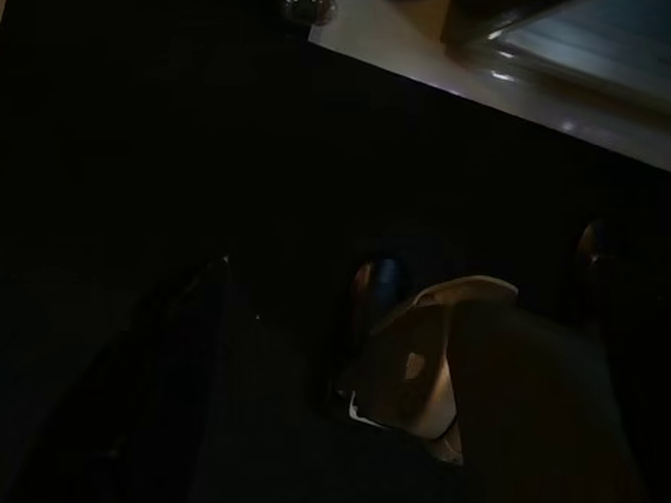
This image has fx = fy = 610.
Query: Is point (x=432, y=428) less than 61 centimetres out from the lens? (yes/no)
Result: yes
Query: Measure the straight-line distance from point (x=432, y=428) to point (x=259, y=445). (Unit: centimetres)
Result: around 32.4 centimetres
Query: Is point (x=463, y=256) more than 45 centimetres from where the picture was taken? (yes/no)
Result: yes
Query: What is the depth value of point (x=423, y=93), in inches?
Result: around 23.2 inches
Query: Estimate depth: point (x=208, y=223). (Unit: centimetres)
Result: around 59.1 centimetres
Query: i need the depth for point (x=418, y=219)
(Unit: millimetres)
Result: around 614 millimetres
